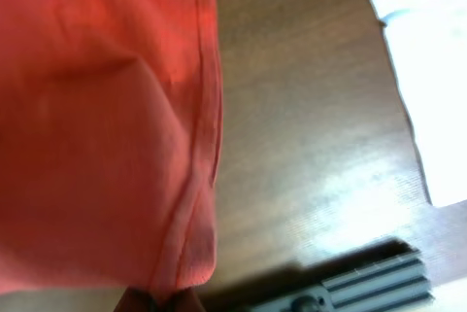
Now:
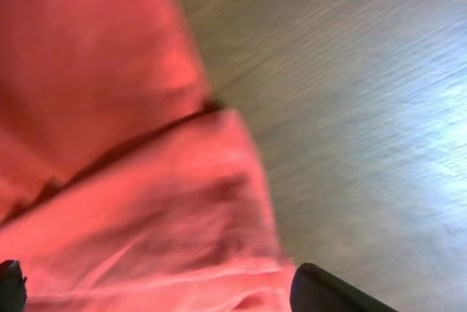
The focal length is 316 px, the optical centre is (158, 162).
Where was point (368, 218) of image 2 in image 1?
[292, 140]
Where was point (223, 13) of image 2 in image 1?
[248, 23]
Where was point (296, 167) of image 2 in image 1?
[264, 105]
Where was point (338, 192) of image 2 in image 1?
[281, 123]
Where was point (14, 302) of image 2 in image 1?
on the gripper
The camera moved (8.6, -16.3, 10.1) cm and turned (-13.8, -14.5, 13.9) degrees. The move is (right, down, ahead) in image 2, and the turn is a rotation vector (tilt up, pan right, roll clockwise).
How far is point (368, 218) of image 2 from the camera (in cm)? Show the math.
In image 1: (292, 140)
Lens distortion: small
Without the rotation = (292, 140) rotated by (13.8, 14.5, -13.9) degrees = (391, -1)
Parallax in y = -1 - 218 = -219 px
Pixels from centre = -1 - 162 = -163 px
Depth = (focal length · move down - pixels from centre · move ahead) / parallax = (316 · (-16.3) - (-163) · 10.1) / (-219) = (-5150.8 - (-1646.3)) / (-219) = -3504.5 / (-219) = 16.0 cm
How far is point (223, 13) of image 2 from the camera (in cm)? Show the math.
In image 1: (248, 23)
Lens distortion: small
Without the rotation = (248, 23) rotated by (13.8, 14.5, -13.9) degrees = (308, -140)
Parallax in y = -140 - 13 = -153 px
Pixels from centre = -140 - 162 = -302 px
Depth = (focal length · move down - pixels from centre · move ahead) / parallax = (316 · (-16.3) - (-302) · 10.1) / (-153) = (-5150.8 - (-3050.2)) / (-153) = -2100.6 / (-153) = 13.7 cm
